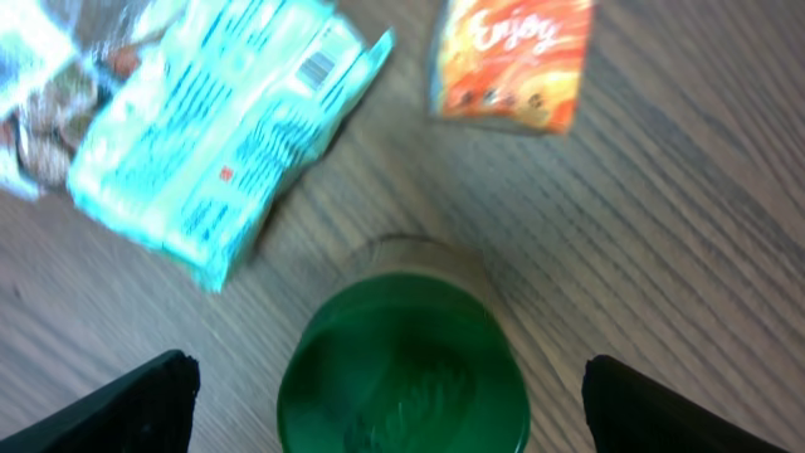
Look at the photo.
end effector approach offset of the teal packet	8.7cm.
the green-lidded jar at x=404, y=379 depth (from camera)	10.1cm.
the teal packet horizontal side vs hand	Left.
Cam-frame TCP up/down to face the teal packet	Up.
